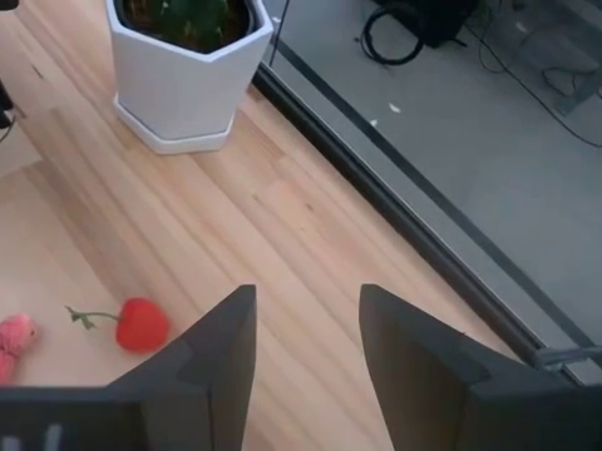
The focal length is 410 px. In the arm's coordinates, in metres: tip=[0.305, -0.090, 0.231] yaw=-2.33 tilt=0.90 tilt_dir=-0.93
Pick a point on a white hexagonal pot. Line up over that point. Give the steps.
White hexagonal pot: pixel (182, 87)
Spot straight below the gripper: (221, 404)
Offset right in the picture ~ -0.058 m
Offset up in the picture ~ 0.226 m
Picture right, in the arm's axes = (cos(yaw), sin(yaw)) = (cos(-2.33), sin(-2.33)) = (-0.688, -0.725)
Picture up, in the arm's axes = (-sin(yaw), cos(yaw)) = (0.725, -0.688)
Move = offset right * picture right + offset up * picture up = -0.058 * (-0.688, -0.725) + 0.226 * (0.725, -0.688) = (0.204, -0.113) m
New position = tip + move = (0.305, -0.090) + (0.204, -0.113) = (0.509, -0.203) m
Length of the move = sqrt(0.204**2 + (-0.113)**2) = 0.233 m
Lined up already (within 0.02 m)? 0.233 >= 0.02, so no
